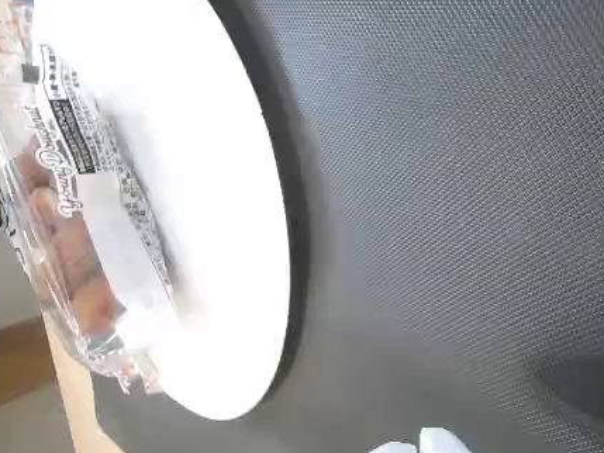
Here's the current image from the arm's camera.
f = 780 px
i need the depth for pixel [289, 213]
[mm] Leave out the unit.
180
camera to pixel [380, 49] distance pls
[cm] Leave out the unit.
14.4
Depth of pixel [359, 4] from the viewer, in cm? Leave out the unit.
14.5
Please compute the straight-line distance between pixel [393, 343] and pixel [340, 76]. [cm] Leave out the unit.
5.9
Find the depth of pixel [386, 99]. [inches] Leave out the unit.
5.8
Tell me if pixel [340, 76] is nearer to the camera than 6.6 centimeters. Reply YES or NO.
NO
